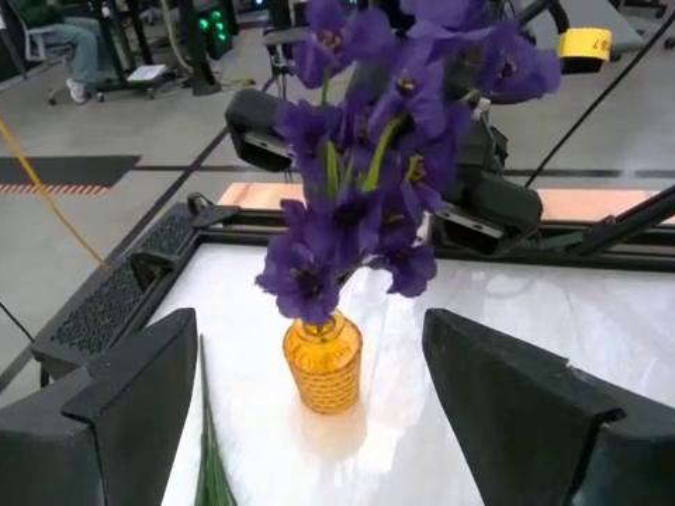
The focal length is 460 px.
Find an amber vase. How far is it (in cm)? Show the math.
Position in the image: (321, 346)
Endpoints: (291, 372), (360, 358)
Apparent span = √((360 − 291)² + (372 − 358)²) = 70 px
Real span ≈ 6.2 cm
Distance = focal length × real span / apparent span = 460 × 6.2 / 70 = 40.7 cm
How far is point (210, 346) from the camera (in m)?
0.539
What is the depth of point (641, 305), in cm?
47.6
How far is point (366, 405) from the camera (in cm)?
44.4
